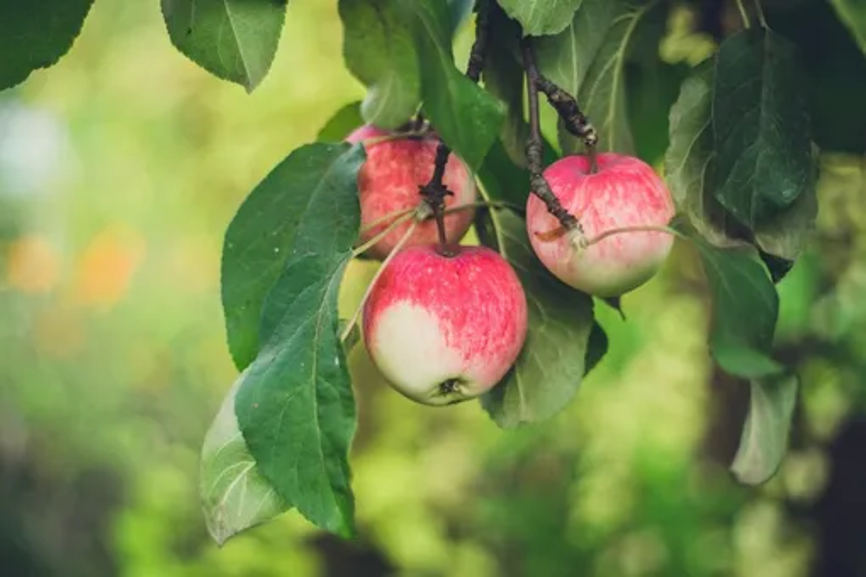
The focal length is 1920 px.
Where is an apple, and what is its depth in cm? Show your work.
Pixel: (445, 323)
Opposite edges: (379, 370), (513, 272)
Span in pixels = √((513 − 379)² + (370 − 272)²) = 166 px
Real span ≈ 6.8 cm
Distance = focal length × real span / span in pixels = 1920 × 6.8 / 166 = 78.7 cm
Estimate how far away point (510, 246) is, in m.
0.844
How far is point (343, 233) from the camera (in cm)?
77.4
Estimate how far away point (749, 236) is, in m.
0.817
